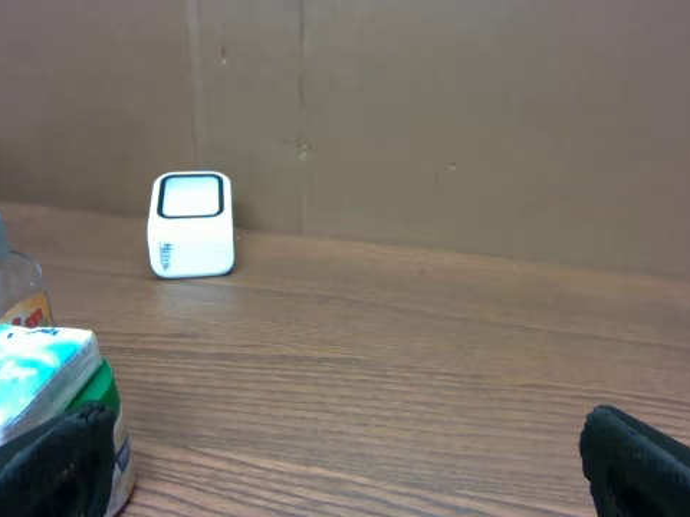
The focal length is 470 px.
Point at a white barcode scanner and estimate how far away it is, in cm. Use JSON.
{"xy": [189, 224], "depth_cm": 50.7}
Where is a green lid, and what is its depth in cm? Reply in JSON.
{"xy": [99, 389], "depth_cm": 24.3}
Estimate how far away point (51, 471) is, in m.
0.076
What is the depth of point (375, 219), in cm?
62.6
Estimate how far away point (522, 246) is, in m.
0.605
